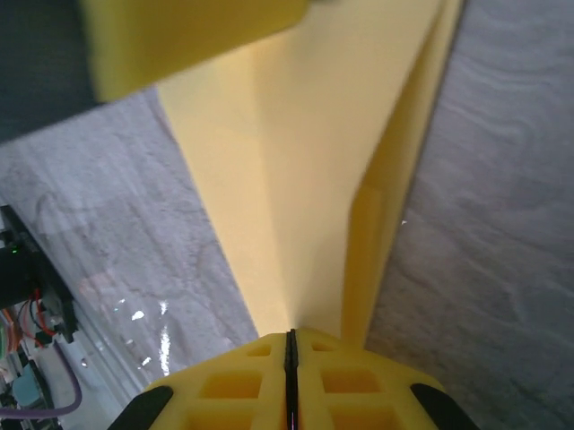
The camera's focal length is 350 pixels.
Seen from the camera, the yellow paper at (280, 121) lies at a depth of three inches.
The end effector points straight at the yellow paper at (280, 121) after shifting zero inches to the left and two inches up.
